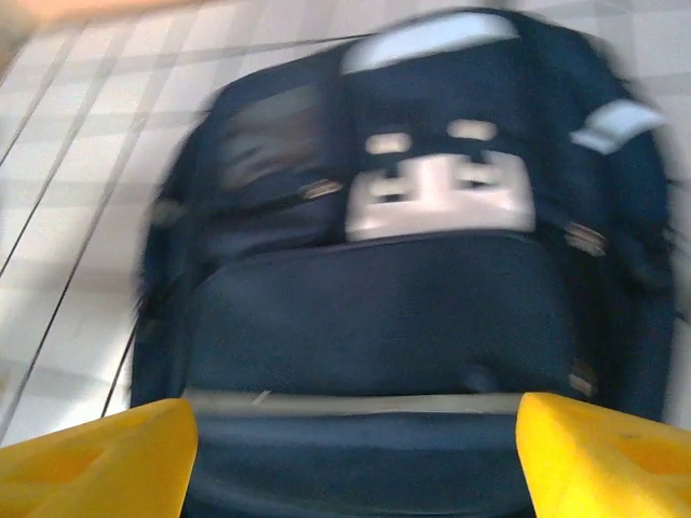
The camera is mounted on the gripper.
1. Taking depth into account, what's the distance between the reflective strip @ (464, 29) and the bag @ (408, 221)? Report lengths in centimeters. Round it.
16cm.
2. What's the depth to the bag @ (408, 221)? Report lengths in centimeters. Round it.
29cm.
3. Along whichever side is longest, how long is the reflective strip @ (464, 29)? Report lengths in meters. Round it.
0.13m.
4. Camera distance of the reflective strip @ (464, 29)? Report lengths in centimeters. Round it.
33cm.
